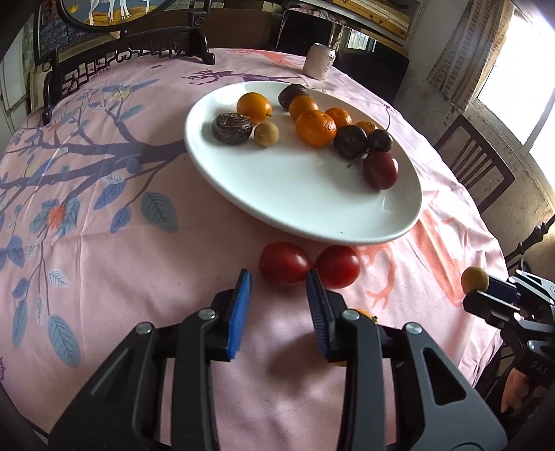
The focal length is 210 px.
Nearer to camera: the tomato at (x=282, y=263), or the white plate?
Answer:
The tomato.
Before I do anything, I need to know how wide the tomato at (x=282, y=263) is. A rough figure will do. Say it as you would aloud.
Answer:
Three centimetres.
What is the depth value of the orange at (x=316, y=129)? A rough figure will do. Say it as you would aloud.
Answer:
Twenty centimetres.
